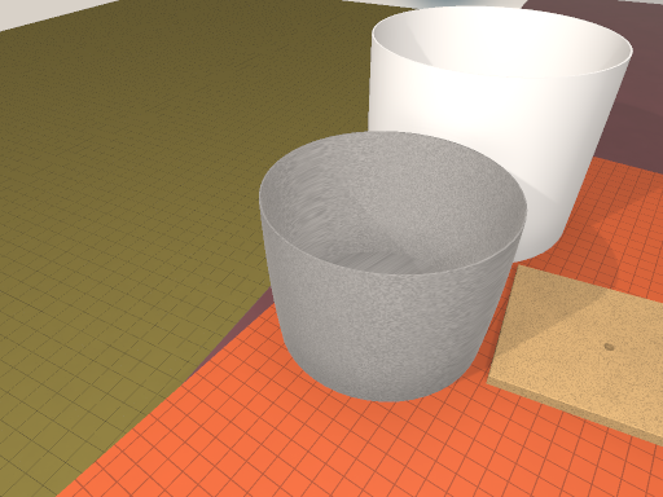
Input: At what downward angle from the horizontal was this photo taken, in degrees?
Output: 39
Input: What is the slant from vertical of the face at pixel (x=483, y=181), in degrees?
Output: 1
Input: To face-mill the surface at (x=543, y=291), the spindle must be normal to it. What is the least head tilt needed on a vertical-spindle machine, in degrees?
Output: 0
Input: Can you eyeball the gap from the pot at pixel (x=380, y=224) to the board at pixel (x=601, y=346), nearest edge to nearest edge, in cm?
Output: 1.0
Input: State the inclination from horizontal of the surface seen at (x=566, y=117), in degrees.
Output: 90
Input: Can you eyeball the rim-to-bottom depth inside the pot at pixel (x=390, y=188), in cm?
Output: 11.5
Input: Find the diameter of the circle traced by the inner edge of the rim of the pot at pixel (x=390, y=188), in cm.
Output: 16.4
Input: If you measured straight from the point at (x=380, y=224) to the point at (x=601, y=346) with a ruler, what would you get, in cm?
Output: 19.2
